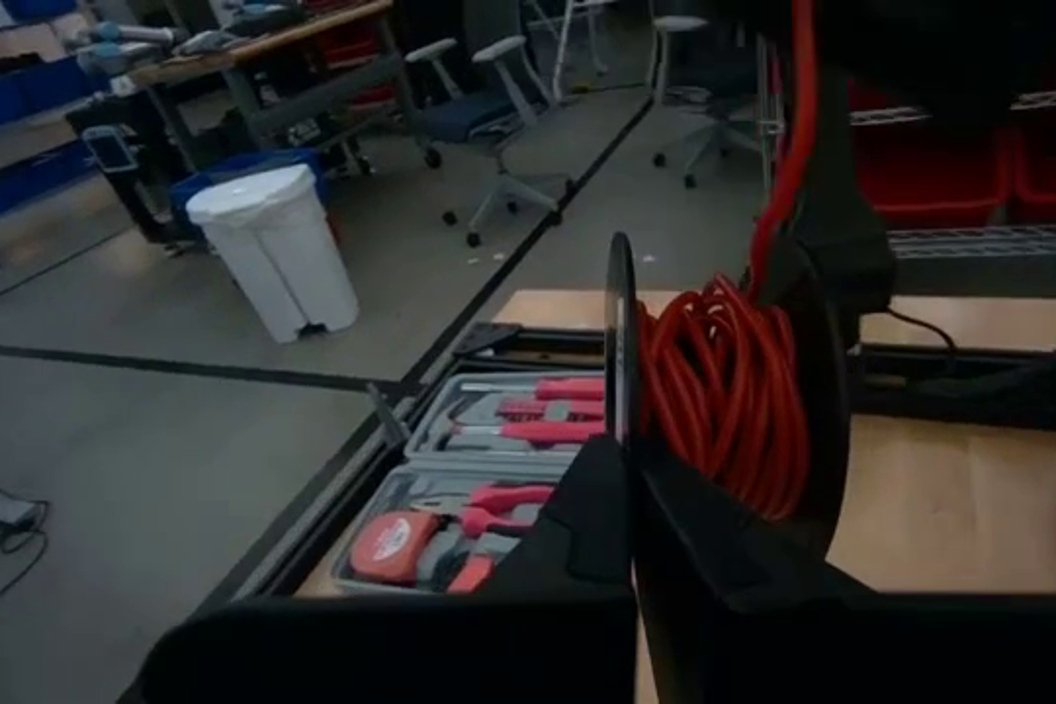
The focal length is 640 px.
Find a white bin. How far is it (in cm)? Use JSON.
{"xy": [257, 214], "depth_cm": 222.7}
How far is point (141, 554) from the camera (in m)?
1.752
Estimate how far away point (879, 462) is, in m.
0.476
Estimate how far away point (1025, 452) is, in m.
0.454
